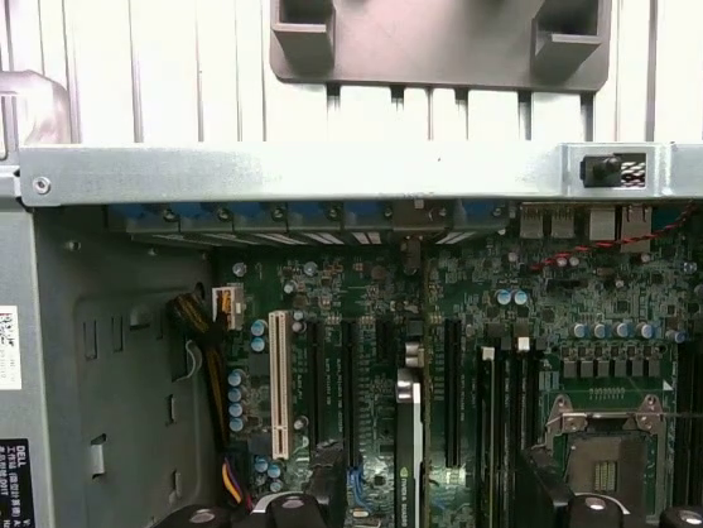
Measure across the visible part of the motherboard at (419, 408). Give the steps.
Actual span ≈ 27.6 cm
Opposite edges: (230, 429), (680, 380)
Span in pixels = √((680 − 230)² + (429 − 380)²) = 453 px
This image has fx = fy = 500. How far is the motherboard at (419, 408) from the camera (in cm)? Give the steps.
Depth = focal length × actual span / span in pixels = 500 × 27.6 / 453 = 30.5 cm
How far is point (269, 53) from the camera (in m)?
0.30
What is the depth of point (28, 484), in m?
0.15
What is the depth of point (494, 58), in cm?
30.4
